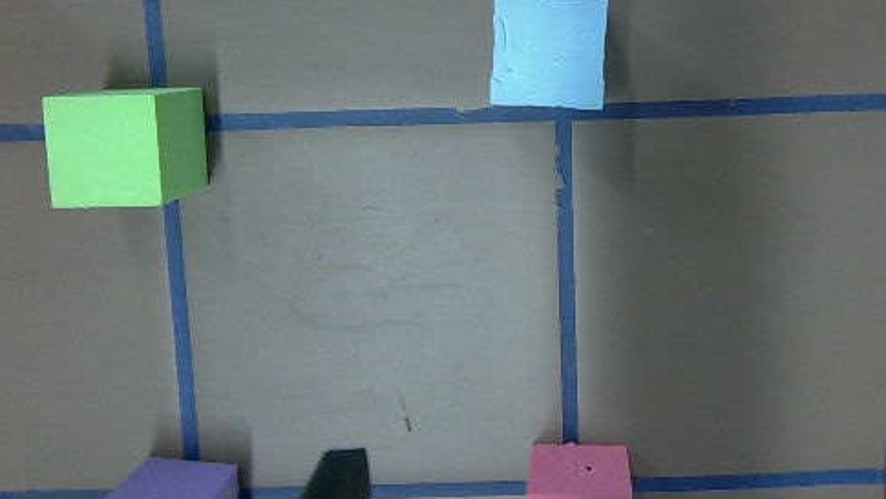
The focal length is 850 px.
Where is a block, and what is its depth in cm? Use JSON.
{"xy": [123, 147], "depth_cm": 45.2}
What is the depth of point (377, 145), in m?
0.513
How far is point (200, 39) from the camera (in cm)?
50.5
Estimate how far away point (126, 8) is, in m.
0.502
